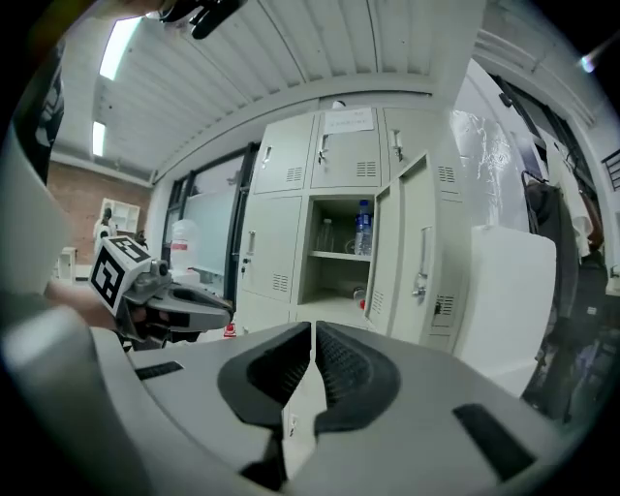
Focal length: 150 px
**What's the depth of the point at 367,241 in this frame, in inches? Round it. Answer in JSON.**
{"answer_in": 22}

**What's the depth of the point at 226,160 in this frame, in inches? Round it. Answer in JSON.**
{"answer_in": 81}

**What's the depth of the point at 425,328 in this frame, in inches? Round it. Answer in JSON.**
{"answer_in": 8}

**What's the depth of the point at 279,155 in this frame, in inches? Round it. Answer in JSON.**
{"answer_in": 25}

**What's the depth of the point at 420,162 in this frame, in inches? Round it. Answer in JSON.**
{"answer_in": 10}

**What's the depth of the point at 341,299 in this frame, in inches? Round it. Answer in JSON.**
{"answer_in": 26}

